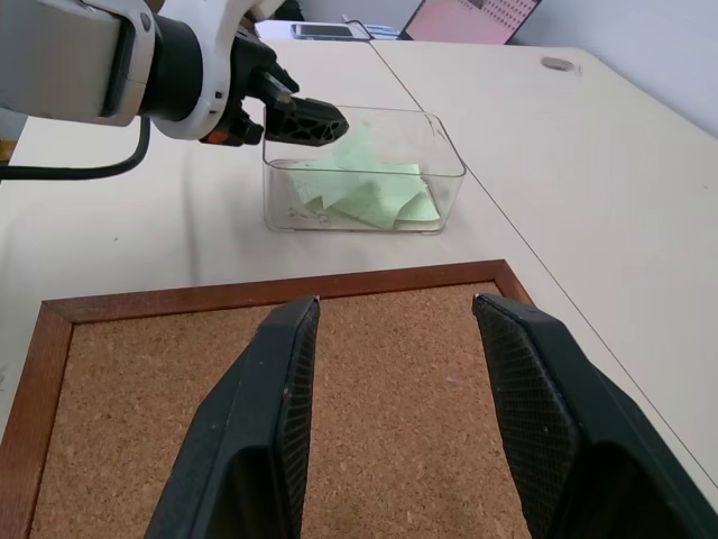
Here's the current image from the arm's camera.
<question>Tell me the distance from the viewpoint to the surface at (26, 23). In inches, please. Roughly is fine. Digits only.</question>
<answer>6</answer>
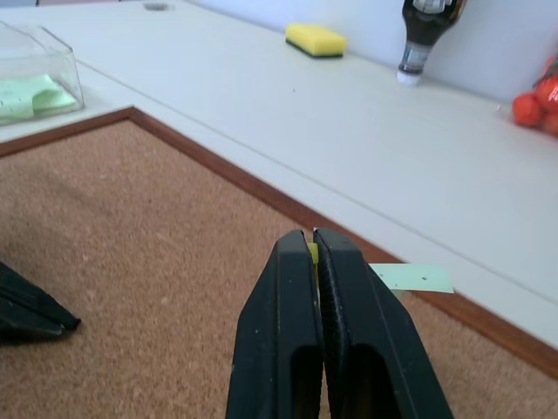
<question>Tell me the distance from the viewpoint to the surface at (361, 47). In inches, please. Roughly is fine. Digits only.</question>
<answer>23</answer>
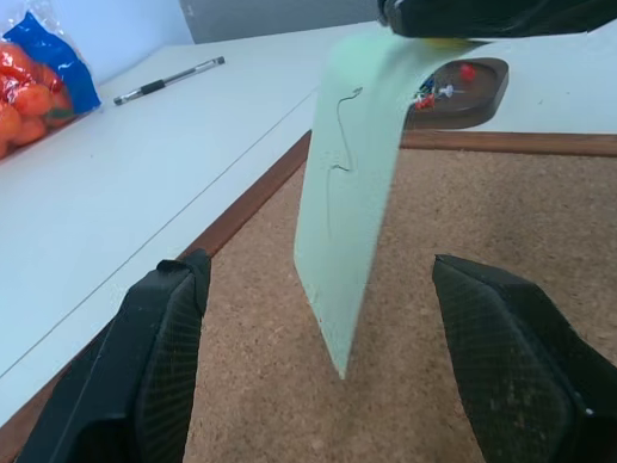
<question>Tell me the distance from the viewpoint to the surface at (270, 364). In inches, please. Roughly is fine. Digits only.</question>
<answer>7</answer>
